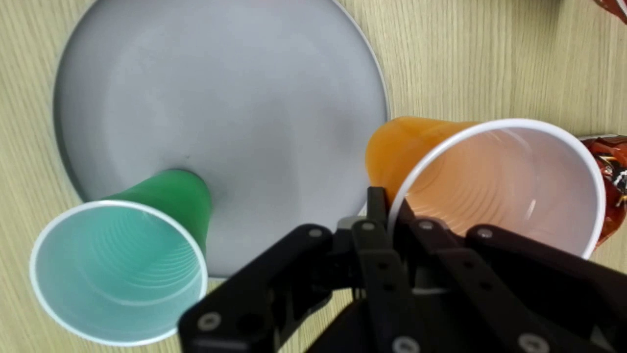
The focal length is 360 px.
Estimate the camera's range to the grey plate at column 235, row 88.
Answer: The depth of the grey plate at column 235, row 88 is 0.297 m.
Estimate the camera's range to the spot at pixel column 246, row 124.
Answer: The depth of the spot at pixel column 246, row 124 is 0.305 m.
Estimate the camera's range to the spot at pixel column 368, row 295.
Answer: The depth of the spot at pixel column 368, row 295 is 0.088 m.
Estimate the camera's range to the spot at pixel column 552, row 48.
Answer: The depth of the spot at pixel column 552, row 48 is 0.323 m.
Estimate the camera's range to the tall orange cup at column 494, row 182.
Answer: The depth of the tall orange cup at column 494, row 182 is 0.197 m.
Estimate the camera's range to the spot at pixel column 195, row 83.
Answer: The depth of the spot at pixel column 195, row 83 is 0.292 m.
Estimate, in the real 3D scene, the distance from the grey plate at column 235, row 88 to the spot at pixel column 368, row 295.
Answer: As the crow flies, the grey plate at column 235, row 88 to the spot at pixel column 368, row 295 is 0.246 m.
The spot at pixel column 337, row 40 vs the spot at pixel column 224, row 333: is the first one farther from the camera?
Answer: yes
